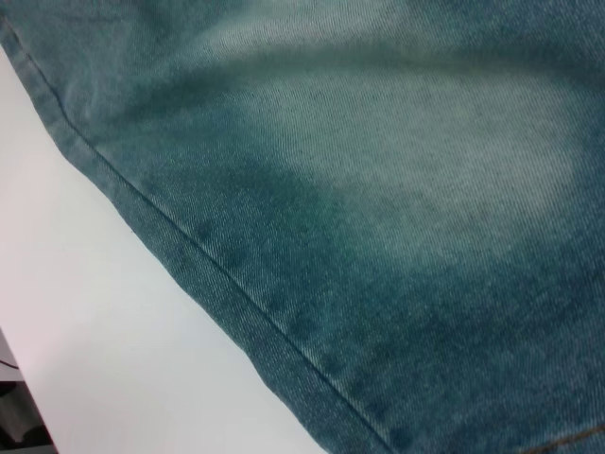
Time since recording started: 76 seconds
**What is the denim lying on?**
A white surface.

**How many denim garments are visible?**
There is one denim garment.

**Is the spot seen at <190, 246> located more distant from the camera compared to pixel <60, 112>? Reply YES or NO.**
NO

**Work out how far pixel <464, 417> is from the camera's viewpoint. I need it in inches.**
7.5 inches

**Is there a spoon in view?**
No, there is no spoon in view.

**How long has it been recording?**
It has been recording for 76 seconds.

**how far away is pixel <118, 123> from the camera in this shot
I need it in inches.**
11.7 inches

